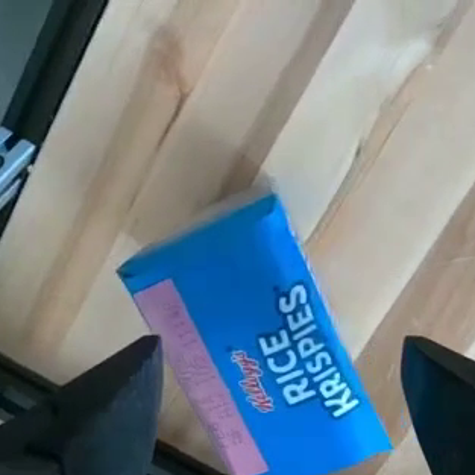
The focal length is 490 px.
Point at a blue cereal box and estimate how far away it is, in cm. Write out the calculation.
Pixel: (222, 287)
Edge pixels: (183, 387), (329, 320)
Apparent size = sqrt((329 - 183)^2 + (387 - 320)^2) = 161 px
Actual size: about 3.8 cm
Distance = focal length * actual size / apparent size = 490 * 3.8 / 161 = 11.6 cm
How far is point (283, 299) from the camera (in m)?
0.11
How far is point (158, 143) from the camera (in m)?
0.23
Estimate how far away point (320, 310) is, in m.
0.12
